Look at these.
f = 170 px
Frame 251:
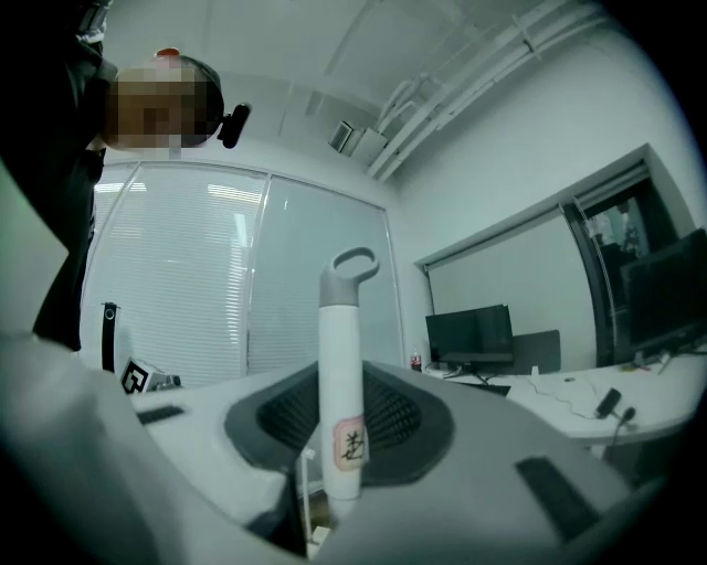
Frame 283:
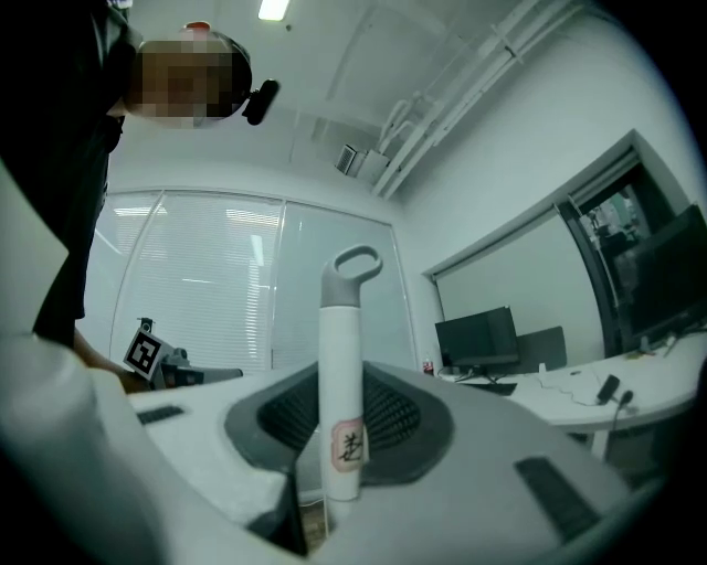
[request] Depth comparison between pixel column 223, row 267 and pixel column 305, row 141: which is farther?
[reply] pixel column 305, row 141
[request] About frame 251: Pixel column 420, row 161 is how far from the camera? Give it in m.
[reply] 1.542 m
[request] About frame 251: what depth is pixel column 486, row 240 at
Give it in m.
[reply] 1.086 m
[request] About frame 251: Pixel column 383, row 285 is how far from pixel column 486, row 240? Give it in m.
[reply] 0.930 m
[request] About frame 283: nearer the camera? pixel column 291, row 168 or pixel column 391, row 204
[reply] pixel column 291, row 168
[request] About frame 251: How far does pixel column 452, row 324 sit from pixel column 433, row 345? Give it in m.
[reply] 0.240 m
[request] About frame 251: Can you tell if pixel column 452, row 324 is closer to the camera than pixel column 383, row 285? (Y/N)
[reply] Y
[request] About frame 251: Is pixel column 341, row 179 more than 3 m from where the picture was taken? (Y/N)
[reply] N
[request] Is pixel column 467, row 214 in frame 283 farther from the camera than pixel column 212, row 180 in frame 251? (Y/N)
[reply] Y
